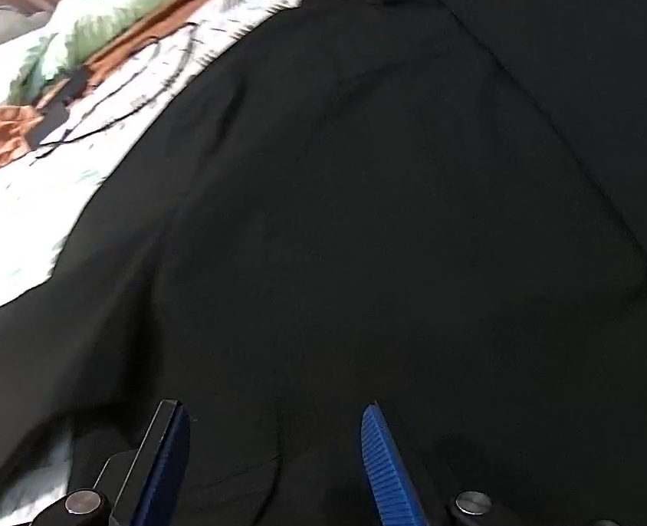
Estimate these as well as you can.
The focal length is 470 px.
how far is the point at [121, 506] from the point at [503, 225] in real life
Give it in centimeters. Spell it out.

fifteen centimetres

What is the depth value of the point at [503, 225]? Give it in centimeters. Spell it out.

seventeen centimetres

Could you estimate how far the point at [478, 46] is from the camera? Give it in centimeters. Spell it out.

twenty-four centimetres

